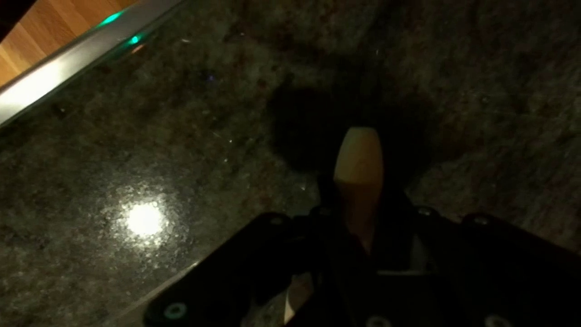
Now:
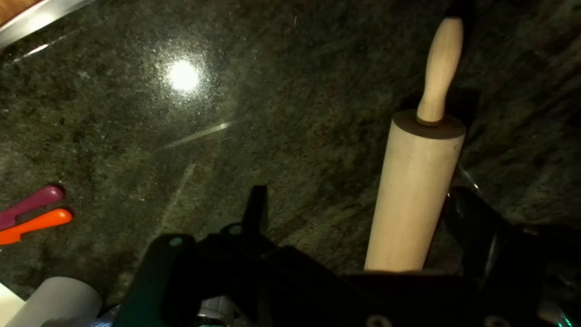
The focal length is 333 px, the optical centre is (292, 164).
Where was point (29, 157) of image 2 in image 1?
out of view
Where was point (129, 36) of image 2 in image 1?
[19, 202]
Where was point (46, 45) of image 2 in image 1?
out of view
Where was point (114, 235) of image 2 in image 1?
out of view
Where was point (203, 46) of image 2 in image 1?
[156, 188]
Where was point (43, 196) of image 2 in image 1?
out of view
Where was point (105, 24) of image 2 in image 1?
out of view
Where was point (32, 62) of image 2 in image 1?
out of view
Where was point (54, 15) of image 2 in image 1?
out of view
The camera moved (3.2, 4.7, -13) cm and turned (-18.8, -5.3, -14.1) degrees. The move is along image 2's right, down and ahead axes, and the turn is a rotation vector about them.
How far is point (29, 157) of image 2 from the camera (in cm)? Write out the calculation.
Match in image 1: out of view, so can't triangulate
Estimated depth ≈ 38.1 cm
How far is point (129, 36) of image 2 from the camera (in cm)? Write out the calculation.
Match in image 1: (19, 202)
Lens distortion: small
Corrected for the turn = (19, 202) rotated by (18.8, 5.3, 14.1) degrees = (68, 30)
Parallax in x = 68 - 129 = -61 px
Pixels from centre = 68 - 292 = -224 px
Depth = (focal length · move right - pixels from centre · move ahead) / parallax = (333 · 3.2 - (-224) · (-13)) / (-61) = (1065.6 - 2912) / (-61) = -1846.4 / (-61) = 30.3 cm
